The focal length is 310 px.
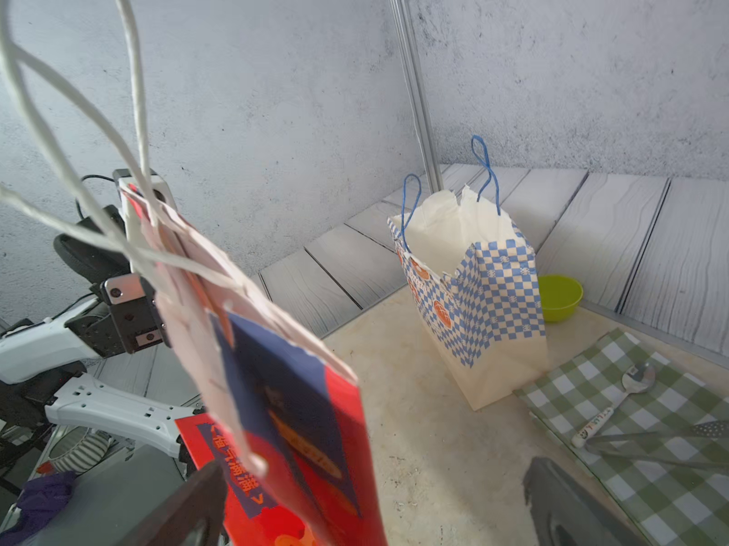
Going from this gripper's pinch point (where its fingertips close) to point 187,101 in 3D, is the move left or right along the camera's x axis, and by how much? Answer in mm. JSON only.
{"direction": "left", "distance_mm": 338}

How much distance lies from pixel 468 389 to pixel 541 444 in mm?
124

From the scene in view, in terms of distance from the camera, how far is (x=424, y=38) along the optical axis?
71.4 centimetres

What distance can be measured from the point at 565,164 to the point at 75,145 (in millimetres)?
878

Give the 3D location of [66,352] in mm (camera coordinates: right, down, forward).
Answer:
(-372, 94, 397)

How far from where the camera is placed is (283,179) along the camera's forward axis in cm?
73.1

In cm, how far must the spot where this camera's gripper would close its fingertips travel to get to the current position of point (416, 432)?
47.4

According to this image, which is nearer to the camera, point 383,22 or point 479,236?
point 479,236

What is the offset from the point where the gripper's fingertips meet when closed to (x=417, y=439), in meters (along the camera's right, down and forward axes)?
(0.085, 0.209, 0.409)

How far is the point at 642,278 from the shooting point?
49.0cm

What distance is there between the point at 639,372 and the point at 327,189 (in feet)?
2.292

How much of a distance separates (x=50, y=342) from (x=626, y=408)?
759 mm

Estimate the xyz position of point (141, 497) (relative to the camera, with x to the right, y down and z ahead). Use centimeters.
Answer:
(-44.9, 42.2, 61.5)

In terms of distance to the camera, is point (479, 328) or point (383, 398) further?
point (383, 398)

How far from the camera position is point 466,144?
75.7 centimetres

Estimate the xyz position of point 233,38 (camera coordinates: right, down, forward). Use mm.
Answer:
(-244, -409, 613)

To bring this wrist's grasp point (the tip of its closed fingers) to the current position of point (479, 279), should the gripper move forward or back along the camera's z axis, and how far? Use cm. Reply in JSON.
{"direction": "forward", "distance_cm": 34.8}

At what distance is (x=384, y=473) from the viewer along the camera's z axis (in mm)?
477

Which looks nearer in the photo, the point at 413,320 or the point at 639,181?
the point at 639,181

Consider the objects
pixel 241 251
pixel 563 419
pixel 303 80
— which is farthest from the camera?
pixel 241 251

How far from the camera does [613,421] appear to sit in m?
0.400

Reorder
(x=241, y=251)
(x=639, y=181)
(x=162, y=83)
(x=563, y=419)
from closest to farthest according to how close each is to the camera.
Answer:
(x=563, y=419) → (x=639, y=181) → (x=162, y=83) → (x=241, y=251)

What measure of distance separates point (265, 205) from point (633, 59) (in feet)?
2.266

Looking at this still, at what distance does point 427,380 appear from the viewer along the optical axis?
58.6 cm

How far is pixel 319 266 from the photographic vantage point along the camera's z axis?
83.2cm

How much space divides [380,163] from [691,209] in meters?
0.609

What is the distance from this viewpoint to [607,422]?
1.317 ft
